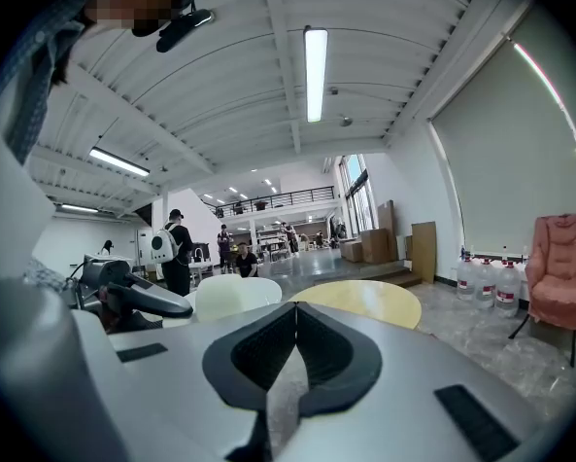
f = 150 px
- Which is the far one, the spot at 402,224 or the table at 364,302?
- the spot at 402,224
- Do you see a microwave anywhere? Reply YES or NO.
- NO
